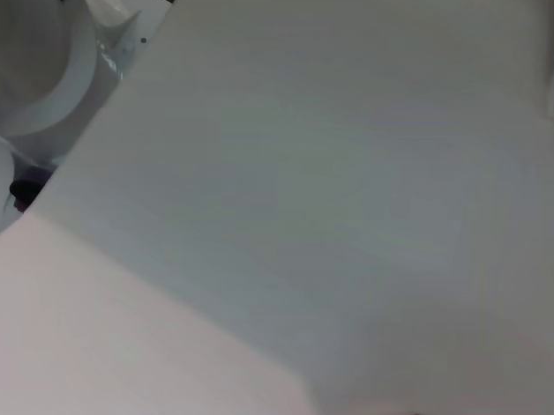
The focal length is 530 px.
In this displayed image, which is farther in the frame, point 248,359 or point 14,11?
point 14,11

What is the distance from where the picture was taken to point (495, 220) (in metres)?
0.21

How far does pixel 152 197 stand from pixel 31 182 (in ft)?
1.72

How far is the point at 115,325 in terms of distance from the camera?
0.20 m

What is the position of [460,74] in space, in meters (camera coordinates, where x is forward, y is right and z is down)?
(0.222, 0.076, -0.055)

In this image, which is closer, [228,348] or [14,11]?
[228,348]

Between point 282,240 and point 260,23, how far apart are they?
91 millimetres

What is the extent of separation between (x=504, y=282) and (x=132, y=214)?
0.14m

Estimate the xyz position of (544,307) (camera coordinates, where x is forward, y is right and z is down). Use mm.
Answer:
(206, 103, 39)

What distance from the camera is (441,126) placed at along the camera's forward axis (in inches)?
8.56

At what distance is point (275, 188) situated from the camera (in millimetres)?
209

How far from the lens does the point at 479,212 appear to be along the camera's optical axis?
21.2 cm

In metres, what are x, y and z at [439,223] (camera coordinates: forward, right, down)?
(0.210, 0.064, 0.006)

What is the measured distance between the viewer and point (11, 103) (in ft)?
1.97

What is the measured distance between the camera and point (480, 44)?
0.23 metres

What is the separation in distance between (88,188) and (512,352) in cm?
17.2

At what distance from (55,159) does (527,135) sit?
2.017 ft

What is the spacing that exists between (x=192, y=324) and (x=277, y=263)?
3.9 centimetres

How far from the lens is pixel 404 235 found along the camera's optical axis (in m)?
0.21

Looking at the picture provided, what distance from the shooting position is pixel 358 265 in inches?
8.10

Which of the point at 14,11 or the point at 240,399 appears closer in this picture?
the point at 240,399
